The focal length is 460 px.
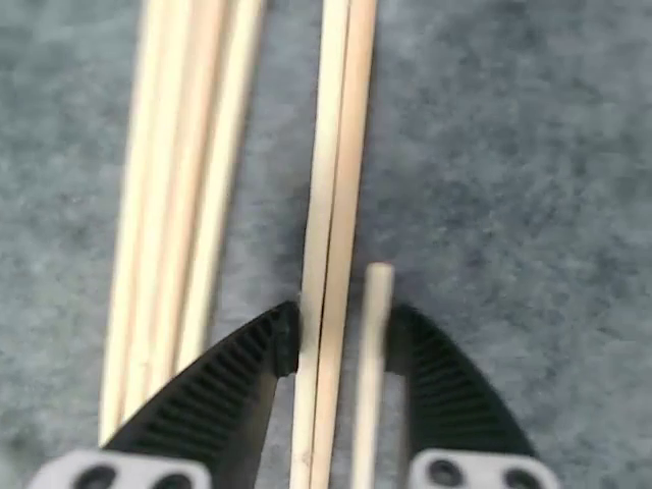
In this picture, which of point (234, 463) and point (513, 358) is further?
point (513, 358)

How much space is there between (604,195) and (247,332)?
0.097 m

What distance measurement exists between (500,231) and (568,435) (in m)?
0.067

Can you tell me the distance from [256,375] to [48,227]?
0.071 meters

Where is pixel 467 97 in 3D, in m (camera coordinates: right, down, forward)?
(0.035, -0.035, 0.113)

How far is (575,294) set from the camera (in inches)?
4.95

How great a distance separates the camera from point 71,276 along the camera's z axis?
127 mm

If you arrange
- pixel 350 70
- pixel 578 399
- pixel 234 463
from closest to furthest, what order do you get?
pixel 234 463 < pixel 350 70 < pixel 578 399

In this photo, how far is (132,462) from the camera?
7.4 cm

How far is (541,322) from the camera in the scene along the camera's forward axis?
12.8 centimetres

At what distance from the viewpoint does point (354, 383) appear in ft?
0.441

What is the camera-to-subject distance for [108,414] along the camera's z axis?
0.136 m

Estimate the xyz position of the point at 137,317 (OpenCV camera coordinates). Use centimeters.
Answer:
(-5.0, 2.1, 12.6)

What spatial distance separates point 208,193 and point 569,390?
0.378ft

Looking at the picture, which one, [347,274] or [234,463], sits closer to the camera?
[234,463]

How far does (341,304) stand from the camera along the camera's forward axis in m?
0.126

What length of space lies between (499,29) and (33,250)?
5.18 inches

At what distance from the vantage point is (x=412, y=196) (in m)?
0.119

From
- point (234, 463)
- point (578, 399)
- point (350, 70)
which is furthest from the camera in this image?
point (578, 399)

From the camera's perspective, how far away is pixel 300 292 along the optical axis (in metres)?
0.128

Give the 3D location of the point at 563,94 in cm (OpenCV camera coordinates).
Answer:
(5.9, -3.6, 11.2)
